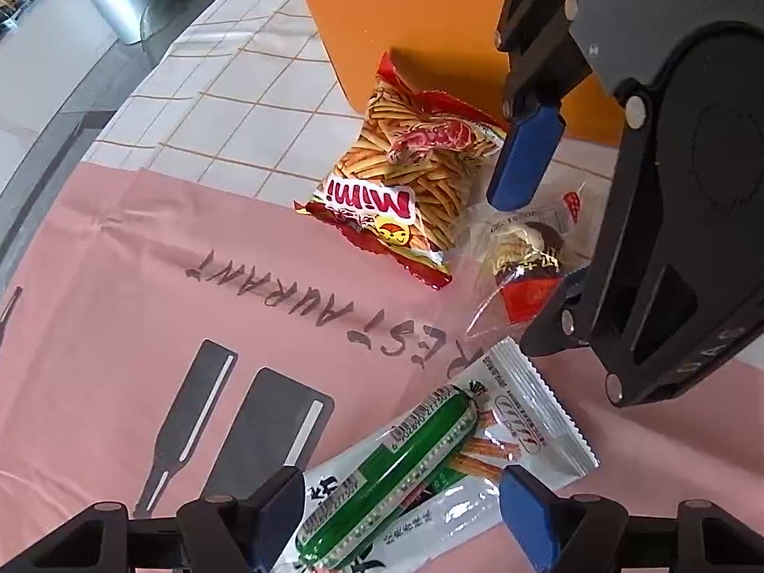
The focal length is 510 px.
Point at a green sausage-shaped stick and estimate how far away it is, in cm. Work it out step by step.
Position in the image: (416, 446)
Opposite edges: (301, 560), (467, 395)
Apparent span = sqrt((467 - 301)^2 + (560 - 395)^2) = 234 px
Actual span ≈ 8.5 cm
Depth = focal length * actual span / apparent span = 510 * 8.5 / 234 = 18.5 cm
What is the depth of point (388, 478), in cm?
17.3
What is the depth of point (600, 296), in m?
0.111
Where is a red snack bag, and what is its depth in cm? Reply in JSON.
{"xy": [396, 194], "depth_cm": 20.2}
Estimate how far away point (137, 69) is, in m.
1.117
